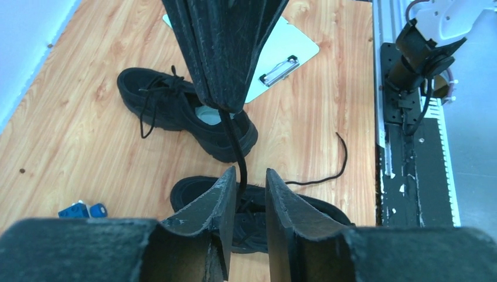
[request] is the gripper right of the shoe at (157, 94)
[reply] Yes.
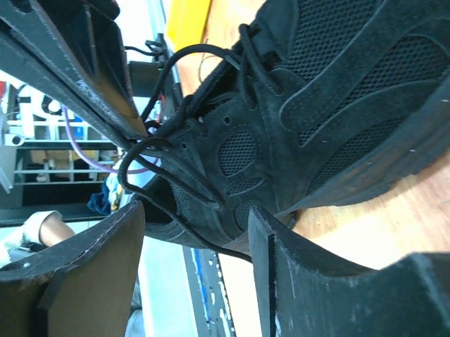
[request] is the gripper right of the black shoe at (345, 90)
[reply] No.
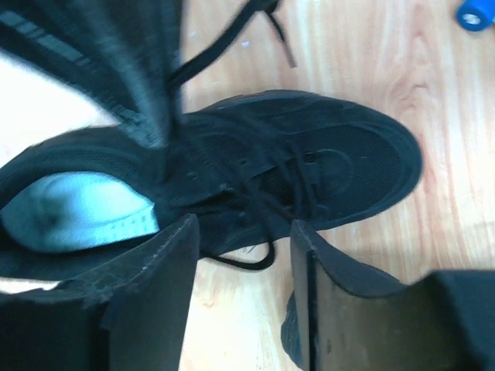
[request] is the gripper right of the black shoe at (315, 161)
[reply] No.
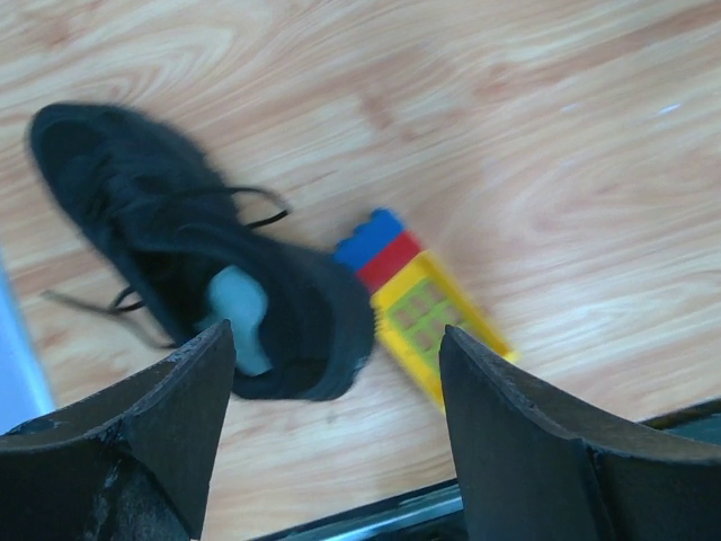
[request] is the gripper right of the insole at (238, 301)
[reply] Yes.
